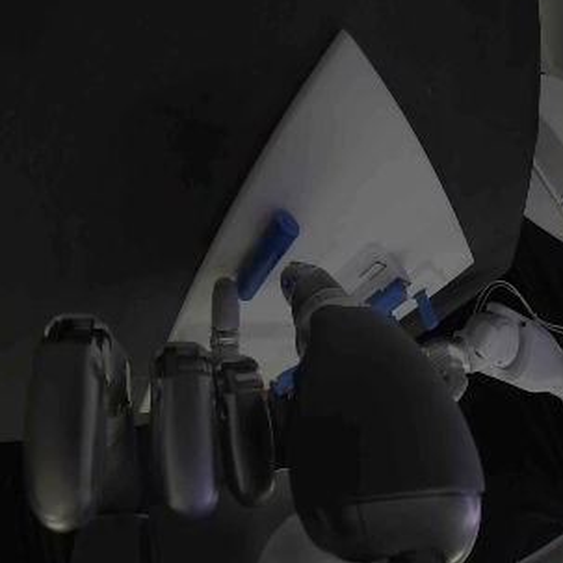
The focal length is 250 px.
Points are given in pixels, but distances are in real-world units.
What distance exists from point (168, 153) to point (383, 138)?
10.2 centimetres

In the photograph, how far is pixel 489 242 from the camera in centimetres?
30.7

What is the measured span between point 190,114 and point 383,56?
81mm

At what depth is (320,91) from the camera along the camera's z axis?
0.09 m

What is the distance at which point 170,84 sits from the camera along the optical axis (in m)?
0.07

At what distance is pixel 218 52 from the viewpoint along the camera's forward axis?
73 mm

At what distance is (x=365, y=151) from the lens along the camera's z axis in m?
0.12

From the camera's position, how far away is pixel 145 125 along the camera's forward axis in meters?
0.08

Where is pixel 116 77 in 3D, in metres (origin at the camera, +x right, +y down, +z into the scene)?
(-0.054, -0.057, 0.064)

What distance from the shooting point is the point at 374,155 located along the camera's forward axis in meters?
0.12

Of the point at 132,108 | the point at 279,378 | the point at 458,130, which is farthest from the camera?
the point at 279,378

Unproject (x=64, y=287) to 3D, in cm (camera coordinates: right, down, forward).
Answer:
(-12.4, -0.2, 11.2)

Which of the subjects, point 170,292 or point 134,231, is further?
point 170,292

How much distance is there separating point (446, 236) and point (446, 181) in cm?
8.7

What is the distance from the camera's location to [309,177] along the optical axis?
0.397 feet

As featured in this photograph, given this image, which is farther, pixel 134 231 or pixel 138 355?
pixel 138 355

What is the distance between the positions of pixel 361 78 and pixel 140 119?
0.09 metres

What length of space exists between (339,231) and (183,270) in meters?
0.10

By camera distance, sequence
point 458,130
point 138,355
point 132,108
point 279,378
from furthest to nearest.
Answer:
point 279,378 → point 138,355 → point 458,130 → point 132,108

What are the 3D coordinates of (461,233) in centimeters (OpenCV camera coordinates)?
(20.0, -4.9, 23.9)

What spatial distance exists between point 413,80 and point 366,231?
0.09 metres

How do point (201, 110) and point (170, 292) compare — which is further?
point (170, 292)

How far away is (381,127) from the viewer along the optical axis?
4.42 inches
